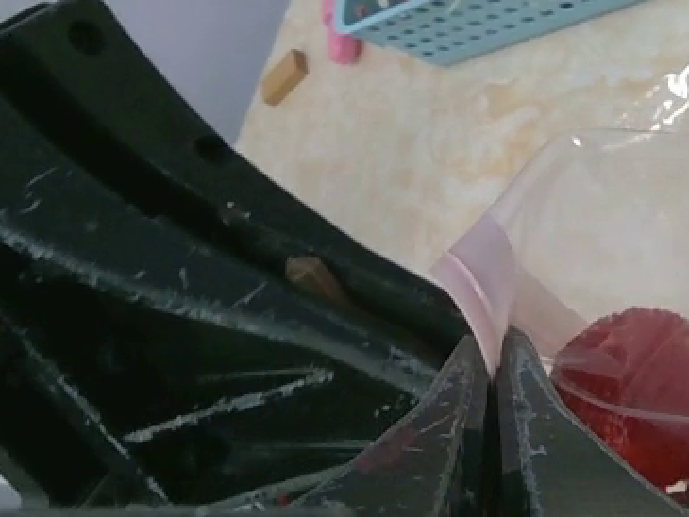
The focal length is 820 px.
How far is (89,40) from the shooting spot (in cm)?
17.7

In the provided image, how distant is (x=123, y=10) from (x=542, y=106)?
1.423 feet

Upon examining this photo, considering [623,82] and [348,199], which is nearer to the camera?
[623,82]

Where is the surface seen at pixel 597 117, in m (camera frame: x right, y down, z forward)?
(0.146, -0.082, 0.455)

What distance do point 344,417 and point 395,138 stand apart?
458 millimetres

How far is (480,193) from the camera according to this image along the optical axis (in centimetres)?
52.0

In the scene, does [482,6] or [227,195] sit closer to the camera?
[227,195]

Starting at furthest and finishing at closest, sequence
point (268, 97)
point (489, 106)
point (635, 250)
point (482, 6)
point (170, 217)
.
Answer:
1. point (268, 97)
2. point (489, 106)
3. point (482, 6)
4. point (635, 250)
5. point (170, 217)

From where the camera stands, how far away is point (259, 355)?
0.163 metres

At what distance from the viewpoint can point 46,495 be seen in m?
0.182

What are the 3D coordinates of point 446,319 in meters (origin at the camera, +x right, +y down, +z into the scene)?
(0.020, 0.012, 0.161)

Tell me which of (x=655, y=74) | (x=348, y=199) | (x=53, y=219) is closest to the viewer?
(x=53, y=219)

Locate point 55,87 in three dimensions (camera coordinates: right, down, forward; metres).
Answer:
(-0.054, -0.033, 0.169)

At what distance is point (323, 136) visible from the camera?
0.683 meters

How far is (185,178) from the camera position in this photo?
170mm

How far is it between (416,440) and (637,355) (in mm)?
87

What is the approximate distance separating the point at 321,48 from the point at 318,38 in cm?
1.5

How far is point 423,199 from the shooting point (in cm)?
56.5

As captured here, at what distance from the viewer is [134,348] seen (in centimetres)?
17.6

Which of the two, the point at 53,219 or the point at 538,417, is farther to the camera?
the point at 53,219

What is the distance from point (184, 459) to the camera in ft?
0.603

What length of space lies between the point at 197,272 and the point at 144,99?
0.138ft

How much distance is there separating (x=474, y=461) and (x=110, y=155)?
0.109 meters
